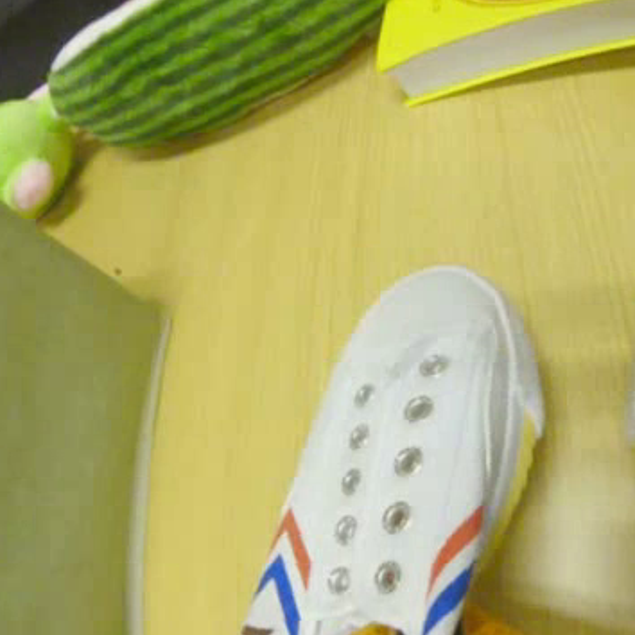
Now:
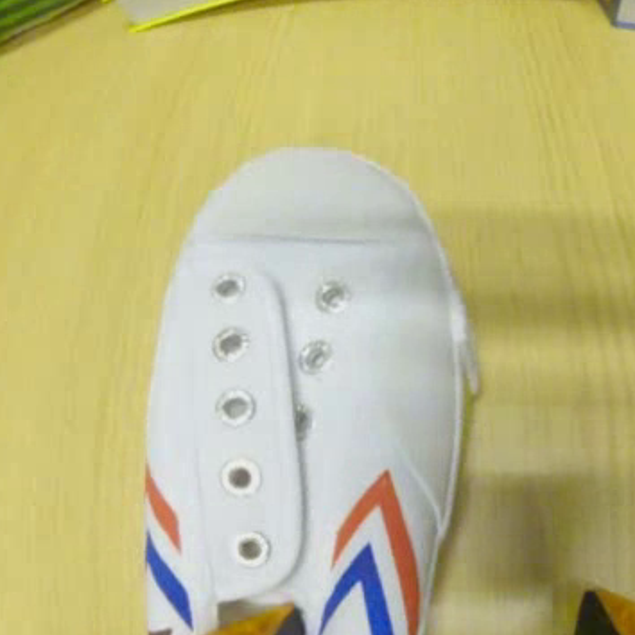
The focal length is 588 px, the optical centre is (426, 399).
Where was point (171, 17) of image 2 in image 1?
[451, 89]
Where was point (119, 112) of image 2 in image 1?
[449, 188]
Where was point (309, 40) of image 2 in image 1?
[616, 114]
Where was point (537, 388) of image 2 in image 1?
out of view
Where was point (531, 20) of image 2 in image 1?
out of view
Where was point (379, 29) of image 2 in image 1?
out of view
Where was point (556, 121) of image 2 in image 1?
out of view
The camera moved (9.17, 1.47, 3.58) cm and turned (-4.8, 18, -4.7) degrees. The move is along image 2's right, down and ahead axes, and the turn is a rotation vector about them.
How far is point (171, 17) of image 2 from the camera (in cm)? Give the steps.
Match in image 1: (451, 89)
Lens distortion: too large to triangulate
Depth by eye ≈ 25.7 cm
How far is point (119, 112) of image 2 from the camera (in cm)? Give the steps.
Match in image 1: (449, 188)
Lens distortion: too large to triangulate
Depth by eye ≈ 23.7 cm
